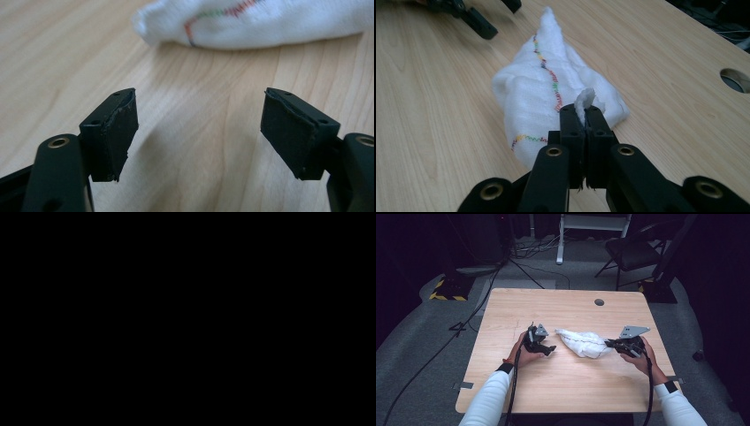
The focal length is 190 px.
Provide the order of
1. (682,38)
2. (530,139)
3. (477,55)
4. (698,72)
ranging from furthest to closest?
(682,38)
(698,72)
(477,55)
(530,139)

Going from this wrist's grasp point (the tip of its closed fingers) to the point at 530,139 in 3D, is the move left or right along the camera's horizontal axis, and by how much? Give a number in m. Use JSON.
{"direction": "left", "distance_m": 0.027}

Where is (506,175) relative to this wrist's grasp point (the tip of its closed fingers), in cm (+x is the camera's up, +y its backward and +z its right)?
(-5.7, -6.2, -6.0)

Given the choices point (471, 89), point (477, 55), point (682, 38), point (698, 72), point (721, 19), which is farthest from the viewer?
point (721, 19)

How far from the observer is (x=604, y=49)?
288mm

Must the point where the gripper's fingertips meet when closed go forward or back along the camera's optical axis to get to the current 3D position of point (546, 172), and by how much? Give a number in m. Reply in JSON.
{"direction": "back", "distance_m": 0.054}

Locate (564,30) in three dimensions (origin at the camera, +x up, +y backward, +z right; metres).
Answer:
(0.119, -0.302, 0.003)

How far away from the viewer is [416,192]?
6.26 inches

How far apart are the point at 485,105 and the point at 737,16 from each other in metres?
2.23

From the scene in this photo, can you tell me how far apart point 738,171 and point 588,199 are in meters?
0.17

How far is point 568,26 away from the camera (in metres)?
0.31

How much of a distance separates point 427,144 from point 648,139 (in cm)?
22.6

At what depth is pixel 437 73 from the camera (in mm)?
228

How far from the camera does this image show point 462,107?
8.15 inches

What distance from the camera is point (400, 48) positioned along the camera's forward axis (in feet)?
0.80

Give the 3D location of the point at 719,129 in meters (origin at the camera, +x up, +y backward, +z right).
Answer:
(-0.029, -0.230, 0.190)

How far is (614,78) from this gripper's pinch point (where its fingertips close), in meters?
0.16

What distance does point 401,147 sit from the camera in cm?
17.7

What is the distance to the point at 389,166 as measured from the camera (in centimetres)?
16.7

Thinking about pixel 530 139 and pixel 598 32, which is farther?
pixel 598 32

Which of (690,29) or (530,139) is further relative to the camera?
(690,29)

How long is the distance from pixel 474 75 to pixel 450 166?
0.361 feet

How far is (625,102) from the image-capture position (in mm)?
237

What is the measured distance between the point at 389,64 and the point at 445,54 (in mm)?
60

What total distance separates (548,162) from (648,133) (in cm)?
18.4

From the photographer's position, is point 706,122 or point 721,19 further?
point 721,19

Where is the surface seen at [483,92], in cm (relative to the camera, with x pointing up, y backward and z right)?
(1.6, -22.1, -9.2)
